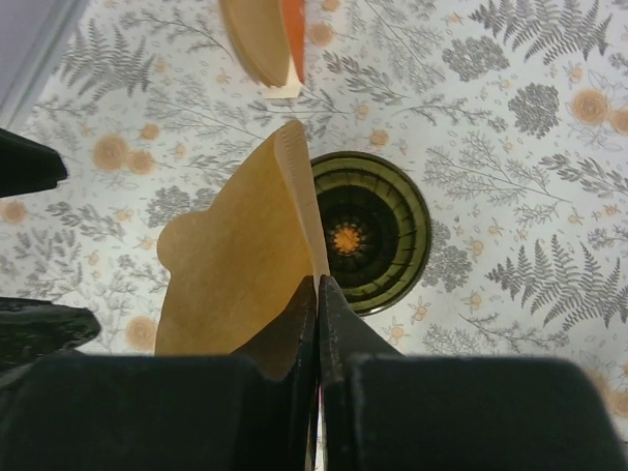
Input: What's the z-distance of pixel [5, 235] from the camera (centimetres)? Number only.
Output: 50.2
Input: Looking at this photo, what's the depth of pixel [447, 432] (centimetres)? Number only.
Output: 2.9
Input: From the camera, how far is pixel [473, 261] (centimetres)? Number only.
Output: 44.9
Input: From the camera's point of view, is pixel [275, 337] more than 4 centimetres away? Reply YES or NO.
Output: YES
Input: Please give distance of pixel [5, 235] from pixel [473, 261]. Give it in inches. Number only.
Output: 22.1
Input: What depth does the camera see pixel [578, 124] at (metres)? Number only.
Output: 0.446
